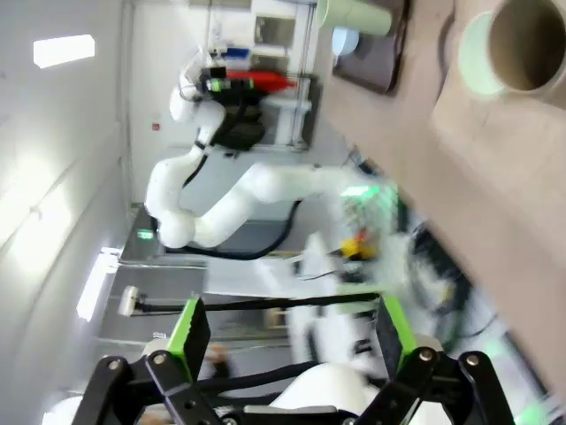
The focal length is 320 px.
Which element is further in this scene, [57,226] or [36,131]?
[57,226]

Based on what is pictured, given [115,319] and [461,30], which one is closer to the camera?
[461,30]

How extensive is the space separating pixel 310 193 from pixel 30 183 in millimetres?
2064

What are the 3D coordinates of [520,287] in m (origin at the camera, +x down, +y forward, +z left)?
(0.085, 0.324, -0.296)

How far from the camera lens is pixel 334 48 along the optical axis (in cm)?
81.9

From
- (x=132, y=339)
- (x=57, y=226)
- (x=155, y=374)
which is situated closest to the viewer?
(x=155, y=374)

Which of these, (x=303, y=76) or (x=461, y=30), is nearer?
(x=461, y=30)

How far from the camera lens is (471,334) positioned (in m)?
0.559

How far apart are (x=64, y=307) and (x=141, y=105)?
9.651 ft

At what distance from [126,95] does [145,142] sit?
785mm

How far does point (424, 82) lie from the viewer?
527 millimetres

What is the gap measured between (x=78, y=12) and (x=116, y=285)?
114.24 inches

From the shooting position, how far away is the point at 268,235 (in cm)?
527.1

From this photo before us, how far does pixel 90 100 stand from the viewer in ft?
8.806

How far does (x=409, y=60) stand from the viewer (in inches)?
22.14

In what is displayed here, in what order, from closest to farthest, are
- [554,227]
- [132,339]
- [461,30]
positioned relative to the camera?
[554,227] → [461,30] → [132,339]

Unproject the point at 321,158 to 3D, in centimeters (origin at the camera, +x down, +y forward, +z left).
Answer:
(-72.5, 374.0, -41.0)

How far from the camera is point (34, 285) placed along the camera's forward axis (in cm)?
178.8

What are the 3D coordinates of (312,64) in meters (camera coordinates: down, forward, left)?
(-2.152, 4.072, -0.357)

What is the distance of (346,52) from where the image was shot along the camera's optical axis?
78.4 cm

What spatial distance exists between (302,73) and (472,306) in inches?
165.28

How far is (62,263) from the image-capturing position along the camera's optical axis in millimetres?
2249

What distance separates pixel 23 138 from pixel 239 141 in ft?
10.138
